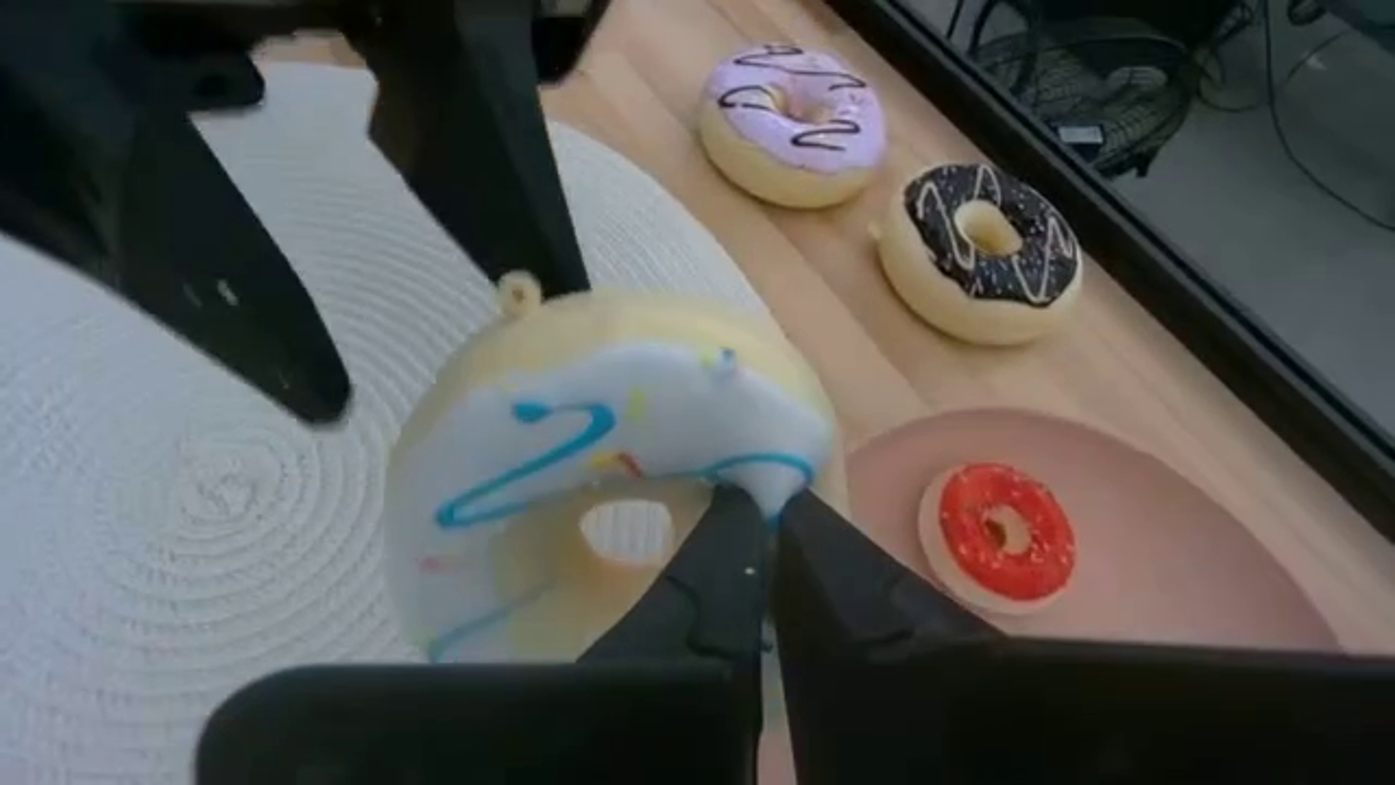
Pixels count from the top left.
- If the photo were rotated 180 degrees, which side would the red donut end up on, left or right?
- left
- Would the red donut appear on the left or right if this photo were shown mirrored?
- left
